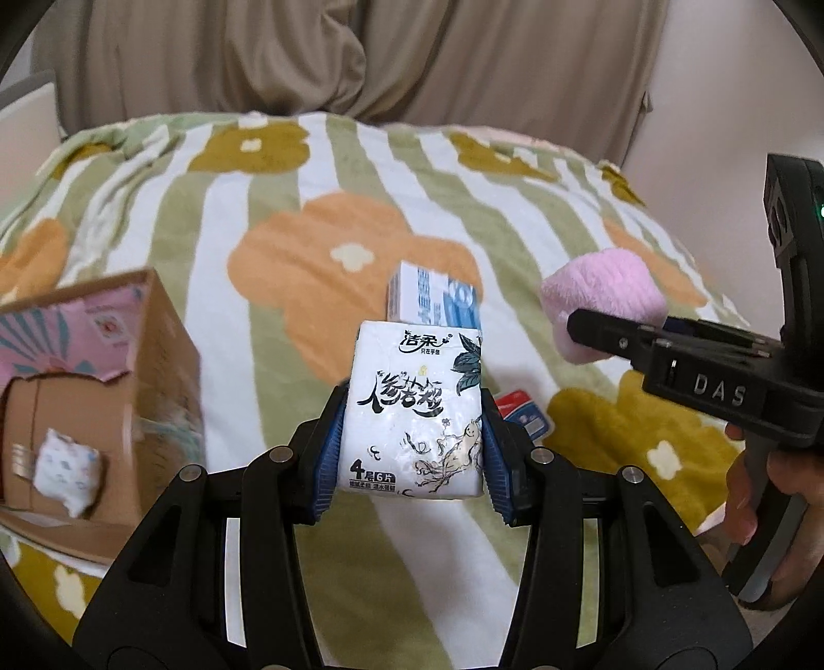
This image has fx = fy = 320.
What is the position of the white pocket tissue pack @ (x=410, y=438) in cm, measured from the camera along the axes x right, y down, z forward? [-0.1, 3.9, 9.5]
